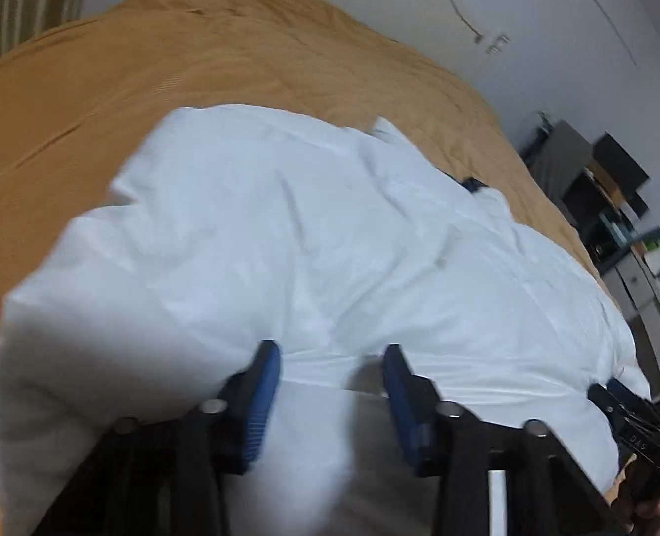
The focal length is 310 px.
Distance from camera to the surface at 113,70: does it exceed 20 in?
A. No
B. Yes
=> A
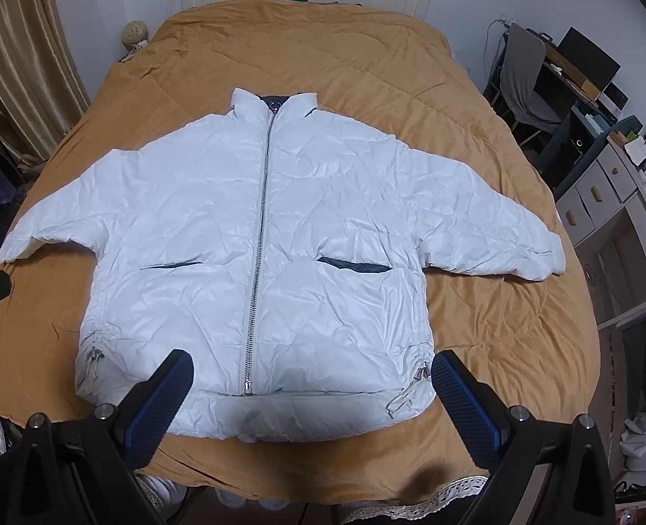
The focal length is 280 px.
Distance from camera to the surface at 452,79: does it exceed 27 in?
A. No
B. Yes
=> B
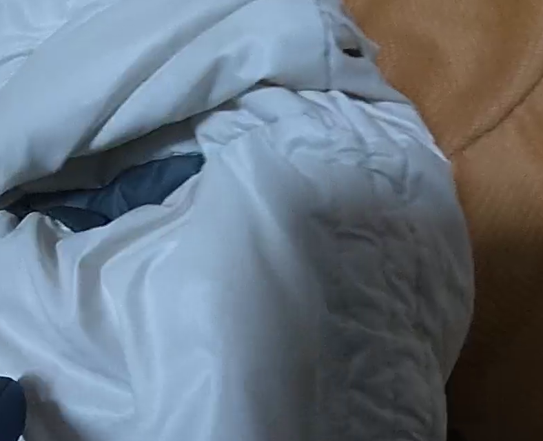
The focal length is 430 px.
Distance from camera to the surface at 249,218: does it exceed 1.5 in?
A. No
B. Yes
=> B
